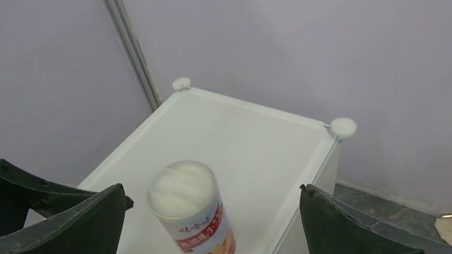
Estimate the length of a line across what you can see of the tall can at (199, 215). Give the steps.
Physical size: about 6.0 cm
Opposite edges: (164, 227), (224, 207)
Apparent size = sqrt((224 - 164)^2 + (227 - 207)^2) = 63 px
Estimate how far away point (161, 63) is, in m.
0.825
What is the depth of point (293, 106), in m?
0.659
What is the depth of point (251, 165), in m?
0.431
